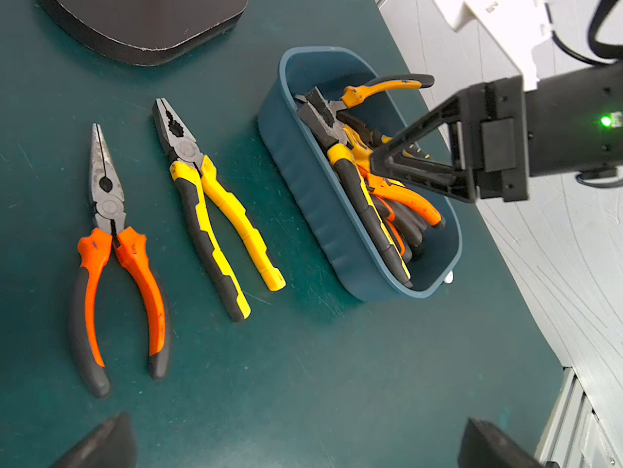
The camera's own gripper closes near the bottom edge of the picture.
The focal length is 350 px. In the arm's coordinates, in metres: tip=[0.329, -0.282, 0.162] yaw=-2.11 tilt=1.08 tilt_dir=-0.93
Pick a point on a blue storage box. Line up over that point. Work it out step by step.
Blue storage box: pixel (290, 147)
Where the gripper would land: (149, 440)
Offset right in the image ≈ 0.070 m
Offset up in the image ≈ 0.216 m
Image right, in the arm's axes = (cos(yaw), sin(yaw)) = (cos(-2.11), sin(-2.11)) = (-0.513, -0.858)
Image up, in the arm's axes = (-sin(yaw), cos(yaw)) = (0.858, -0.513)
Move = offset right × image right + offset up × image up = 0.070 × (-0.513, -0.858) + 0.216 × (0.858, -0.513) = (0.149, -0.171) m
Goal = tip + move = (0.329, -0.282) + (0.149, -0.171) = (0.478, -0.453) m
Distance to move = √(0.149² + (-0.171)²) = 0.227 m
Lined up already (within 0.02 m)? 0.227 ≥ 0.02, so no
